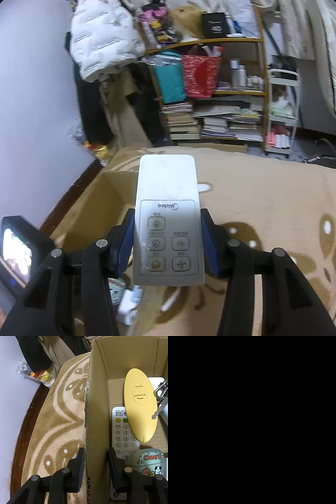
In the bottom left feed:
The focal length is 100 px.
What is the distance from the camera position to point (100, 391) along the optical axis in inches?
4.71

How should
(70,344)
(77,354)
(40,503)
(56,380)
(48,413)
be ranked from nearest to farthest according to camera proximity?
(40,503) < (48,413) < (56,380) < (70,344) < (77,354)

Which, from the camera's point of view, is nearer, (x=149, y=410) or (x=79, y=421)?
(x=149, y=410)

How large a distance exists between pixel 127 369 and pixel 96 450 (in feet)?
0.592

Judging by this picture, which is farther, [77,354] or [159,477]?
[77,354]

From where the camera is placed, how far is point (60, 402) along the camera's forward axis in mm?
278

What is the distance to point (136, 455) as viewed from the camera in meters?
0.104

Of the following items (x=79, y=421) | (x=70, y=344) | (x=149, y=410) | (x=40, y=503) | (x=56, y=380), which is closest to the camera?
(x=40, y=503)

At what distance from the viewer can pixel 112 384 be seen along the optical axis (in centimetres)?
20.6

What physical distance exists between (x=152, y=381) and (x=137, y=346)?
75mm

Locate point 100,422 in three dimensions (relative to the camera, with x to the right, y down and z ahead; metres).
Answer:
(0.016, 0.003, 0.100)

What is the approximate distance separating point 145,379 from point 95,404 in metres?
0.129

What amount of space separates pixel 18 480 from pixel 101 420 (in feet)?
3.744

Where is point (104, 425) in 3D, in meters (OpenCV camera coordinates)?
(0.024, 0.006, 0.118)

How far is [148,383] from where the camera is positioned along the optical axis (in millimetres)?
146

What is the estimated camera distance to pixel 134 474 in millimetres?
63

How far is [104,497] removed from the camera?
85 mm

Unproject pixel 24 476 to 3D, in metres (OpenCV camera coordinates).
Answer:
(-0.176, 0.157, 0.224)

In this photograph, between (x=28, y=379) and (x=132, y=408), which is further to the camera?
(x=28, y=379)

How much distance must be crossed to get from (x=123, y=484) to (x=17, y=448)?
41.98 inches

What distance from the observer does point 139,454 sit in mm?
103

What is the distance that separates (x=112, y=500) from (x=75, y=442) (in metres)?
0.132

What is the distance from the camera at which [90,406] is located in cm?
8.0
